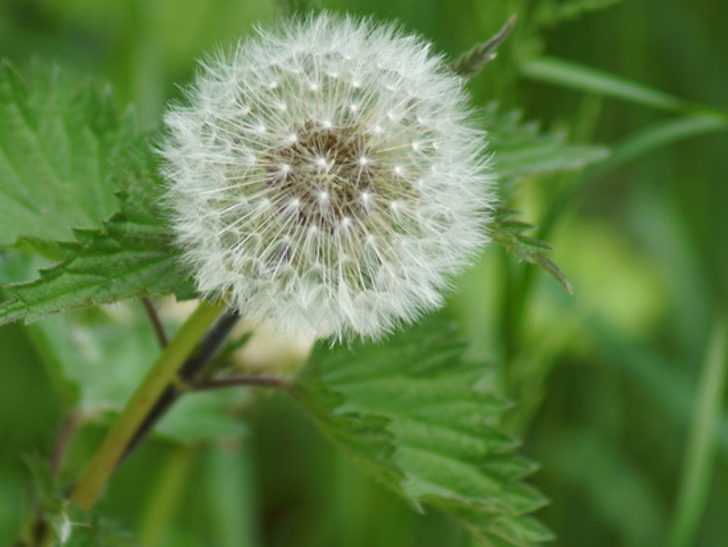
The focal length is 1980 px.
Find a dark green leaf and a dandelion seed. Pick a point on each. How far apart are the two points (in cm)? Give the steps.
Dark green leaf: pixel (3, 138), depth ≈ 25.5 cm
Dandelion seed: pixel (328, 179), depth ≈ 23.4 cm
Gap in the image plane ≈ 4.1 cm
Depth gap = 25.5 - 23.4 = 2.1 cm
Straight-line distance = sqrt(gap in the image plane^2 + depth gap^2) = sqrt(4.1^2 + 2.1^2) = 4.6 cm
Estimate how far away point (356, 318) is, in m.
0.233
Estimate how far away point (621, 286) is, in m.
0.485
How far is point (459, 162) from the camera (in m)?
0.237
